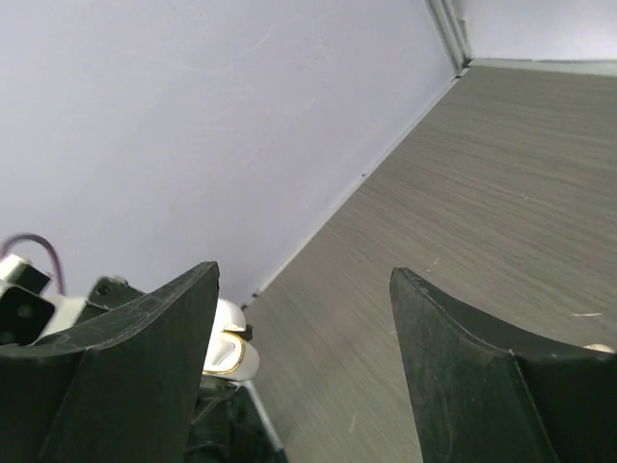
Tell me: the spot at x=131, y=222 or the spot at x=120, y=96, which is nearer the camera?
spot at x=120, y=96
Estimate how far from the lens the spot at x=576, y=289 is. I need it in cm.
40.8
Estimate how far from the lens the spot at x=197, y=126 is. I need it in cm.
61.2
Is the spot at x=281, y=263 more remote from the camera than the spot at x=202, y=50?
Yep
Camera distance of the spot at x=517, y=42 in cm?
68.1
